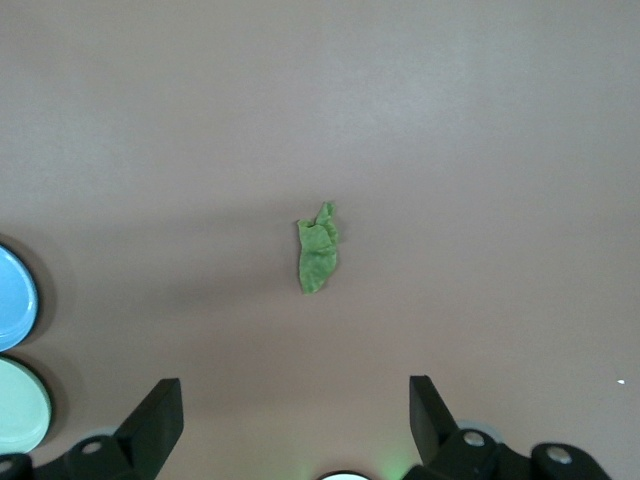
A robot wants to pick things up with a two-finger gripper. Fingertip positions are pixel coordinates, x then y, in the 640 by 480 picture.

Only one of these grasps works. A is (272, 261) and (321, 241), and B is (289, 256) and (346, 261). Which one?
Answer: B

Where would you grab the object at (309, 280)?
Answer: [[294, 249], [343, 249]]

